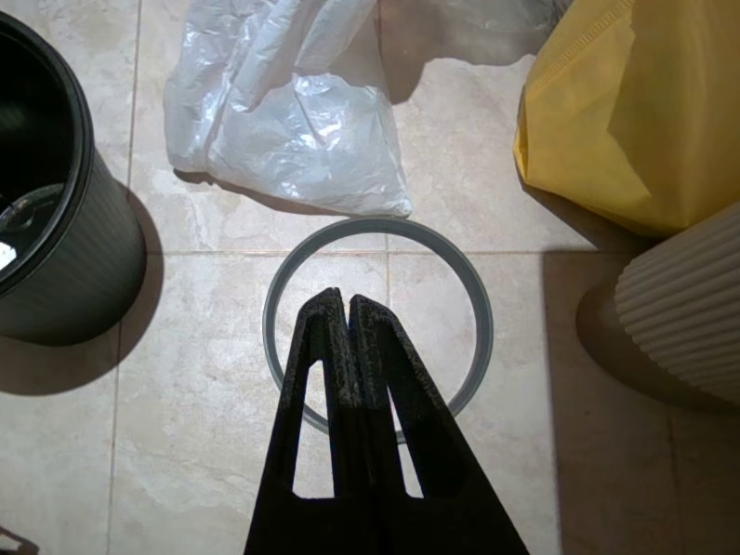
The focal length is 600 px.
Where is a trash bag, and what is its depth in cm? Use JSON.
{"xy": [279, 110], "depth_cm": 61.0}
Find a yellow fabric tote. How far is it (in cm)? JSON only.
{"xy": [675, 112], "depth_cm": 49.9}
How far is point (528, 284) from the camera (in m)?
0.674
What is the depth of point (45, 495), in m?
0.650
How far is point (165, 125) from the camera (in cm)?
64.8
